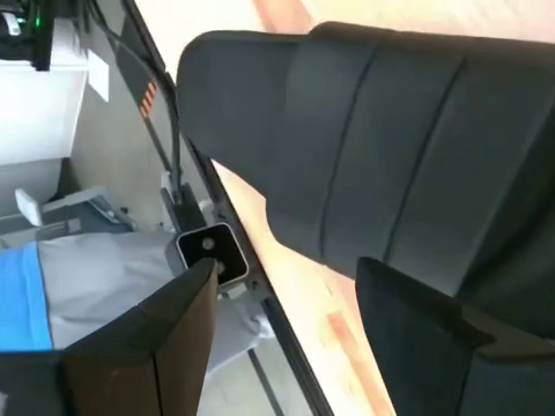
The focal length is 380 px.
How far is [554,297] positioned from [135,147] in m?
2.42

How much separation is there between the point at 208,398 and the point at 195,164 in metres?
2.14

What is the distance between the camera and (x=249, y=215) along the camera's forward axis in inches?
10.60

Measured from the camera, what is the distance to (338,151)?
0.418 ft

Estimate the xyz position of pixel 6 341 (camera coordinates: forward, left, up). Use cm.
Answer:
(53.8, 41.0, -20.2)

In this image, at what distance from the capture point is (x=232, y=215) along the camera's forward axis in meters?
0.28

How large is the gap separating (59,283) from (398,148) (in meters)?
0.66

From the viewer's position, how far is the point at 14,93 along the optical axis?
2427 millimetres

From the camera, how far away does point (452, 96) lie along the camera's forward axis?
0.347 ft

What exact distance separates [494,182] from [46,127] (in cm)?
321.6

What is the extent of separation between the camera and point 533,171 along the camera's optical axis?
4.15 inches

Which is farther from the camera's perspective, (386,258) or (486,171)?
(386,258)

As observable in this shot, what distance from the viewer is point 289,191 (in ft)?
0.48

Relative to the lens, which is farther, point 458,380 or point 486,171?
point 486,171

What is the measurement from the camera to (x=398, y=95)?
0.11m

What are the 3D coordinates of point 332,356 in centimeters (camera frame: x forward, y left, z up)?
(23.8, -3.4, -9.3)

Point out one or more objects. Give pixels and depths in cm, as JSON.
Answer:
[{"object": "strap", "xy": [400, 138], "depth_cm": 11.5}]

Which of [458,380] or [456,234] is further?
[456,234]
